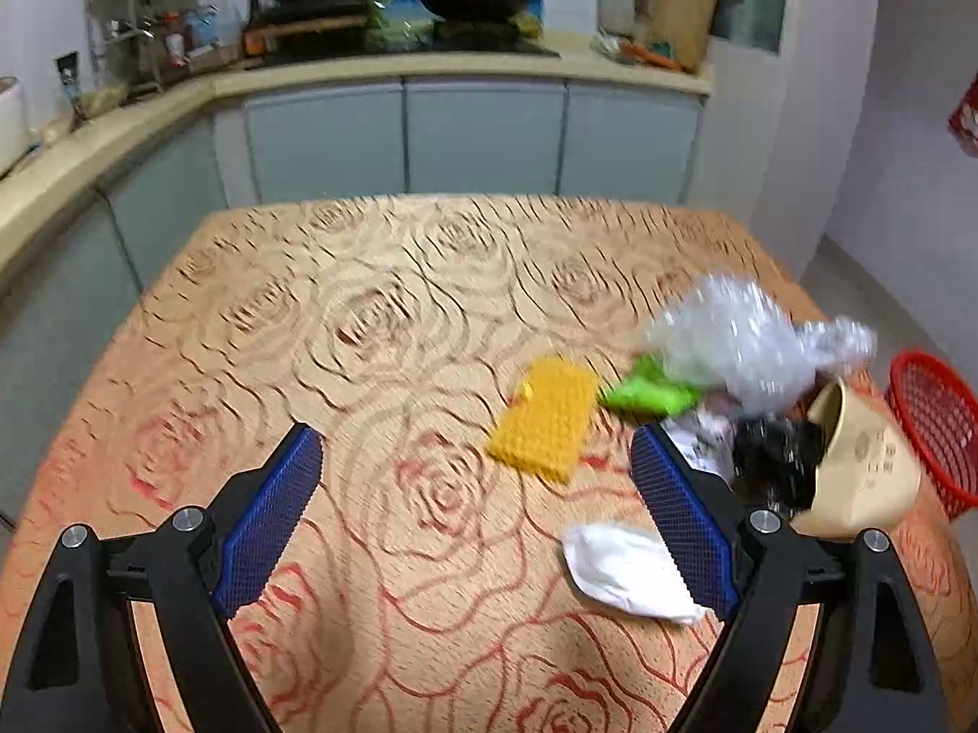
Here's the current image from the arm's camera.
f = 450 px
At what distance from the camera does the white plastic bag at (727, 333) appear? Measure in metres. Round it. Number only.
0.20
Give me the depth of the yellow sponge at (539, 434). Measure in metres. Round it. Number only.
0.23
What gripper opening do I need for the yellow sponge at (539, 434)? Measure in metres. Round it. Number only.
0.04
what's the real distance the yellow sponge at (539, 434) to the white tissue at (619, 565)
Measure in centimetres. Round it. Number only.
9
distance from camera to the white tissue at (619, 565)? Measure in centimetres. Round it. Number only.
16
